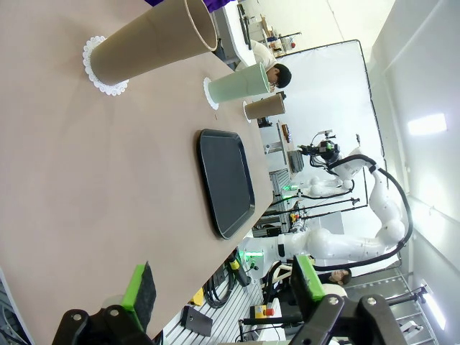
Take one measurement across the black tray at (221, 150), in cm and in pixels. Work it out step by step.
True size: about 26.7 cm
Edges: (216, 130), (238, 229)
Apparent size = sqrt((238 - 216)^2 + (229 - 130)^2) = 101 px
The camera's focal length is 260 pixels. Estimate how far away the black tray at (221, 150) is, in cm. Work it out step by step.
Distance = focal length * true size / apparent size = 260 * 26.7 / 101 = 68.7 cm
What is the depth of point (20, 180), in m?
0.187
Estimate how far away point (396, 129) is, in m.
3.347
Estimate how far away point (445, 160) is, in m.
2.251
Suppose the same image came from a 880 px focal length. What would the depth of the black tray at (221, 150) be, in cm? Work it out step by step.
Distance = focal length * true size / apparent size = 880 * 26.7 / 101 = 232.6 cm
